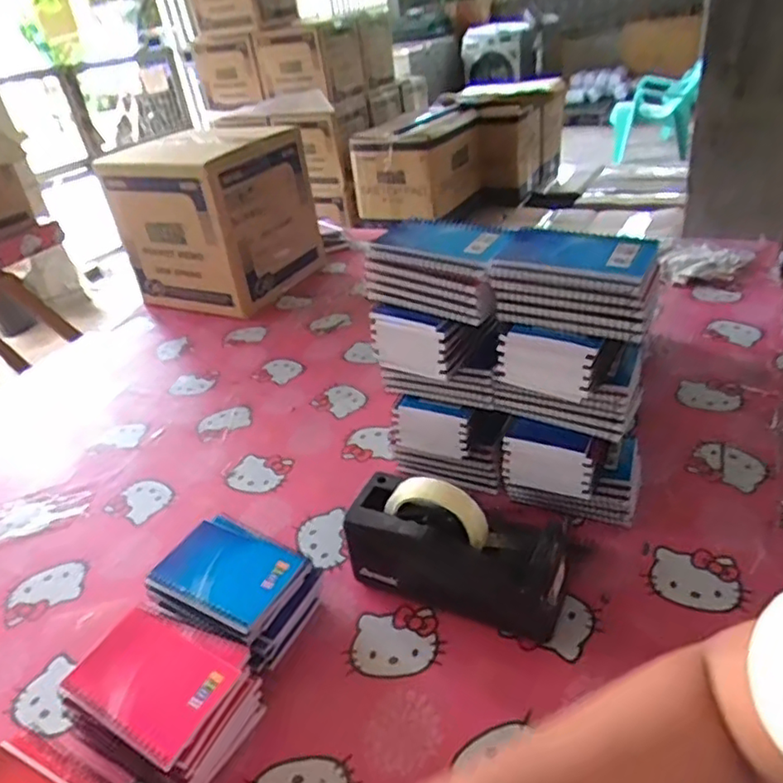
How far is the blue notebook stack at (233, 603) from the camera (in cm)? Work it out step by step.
Edge pixels: (171, 550), (299, 633)
Physical span ≈ 14.7 cm
Span in the image = √((299 − 171)² + (633 − 550)²) = 153 px
Focal length ≈ 620 px
Depth = focal length × physical span / span in the image = 620 × 14.7 / 153 = 59.6 cm
